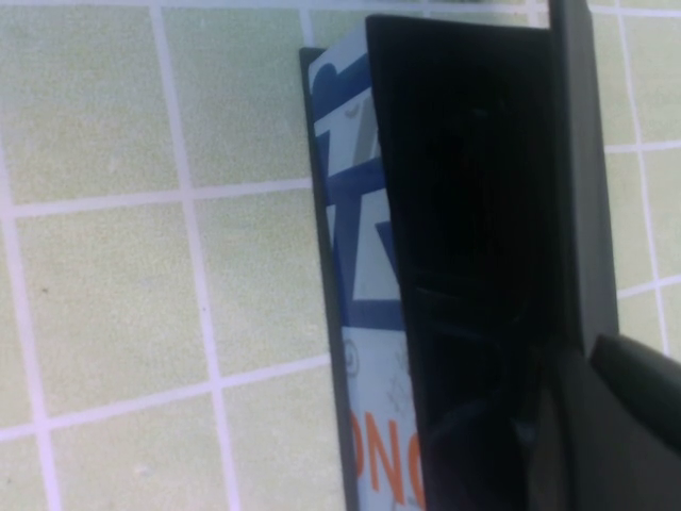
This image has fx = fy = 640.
From the viewpoint of this photo, the raised black flap lid at (468, 192) is 15.6 centimetres away.
Measured from the camera, pixel (671, 319) is 22.5 centimetres away.
Measured from the camera, the closer of pixel (612, 92) and pixel (84, 297) is pixel (84, 297).
The Euclidean distance from pixel (183, 369) to the raised black flap lid at (468, 192) measures 8.2 centimetres.
